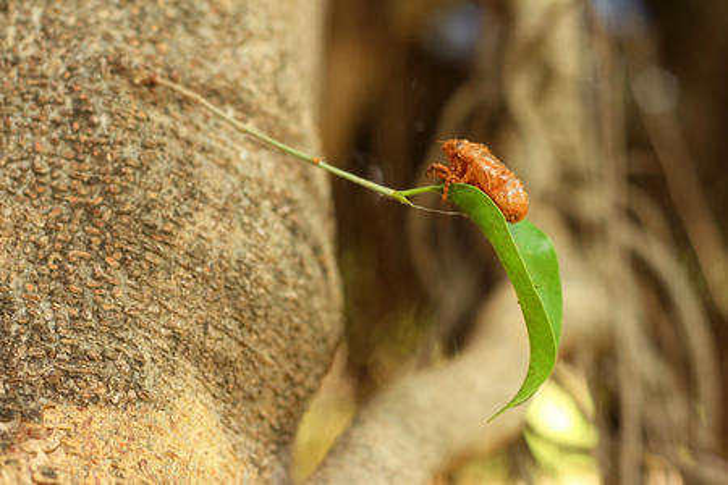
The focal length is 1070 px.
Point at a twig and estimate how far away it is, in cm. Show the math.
Position in the image: (295, 152)
Endpoints: (149, 81), (453, 214)
Span in the image = √((453 - 149)² + (214 - 81)²) = 332 px
Actual span ≈ 6.6 cm
Distance = focal length × actual span / span in the image = 1070 × 6.6 / 332 = 21.3 cm
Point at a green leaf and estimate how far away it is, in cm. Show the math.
Position in the image: (524, 278)
Endpoints: (479, 189), (550, 372)
Span in the image = √((550 - 479)² + (372 - 189)²) = 196 px
Actual span ≈ 3.9 cm
Distance = focal length × actual span / span in the image = 1070 × 3.9 / 196 = 21.3 cm
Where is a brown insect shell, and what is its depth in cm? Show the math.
Position in the image: (487, 177)
Endpoints: (447, 141), (528, 212)
Span in the image = √((528 - 447)² + (212 - 141)²) = 108 px
Actual span ≈ 2.2 cm
Distance = focal length × actual span / span in the image = 1070 × 2.2 / 108 = 21.8 cm
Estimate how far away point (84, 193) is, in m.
0.23
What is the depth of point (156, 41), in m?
0.25
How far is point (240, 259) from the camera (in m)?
0.24
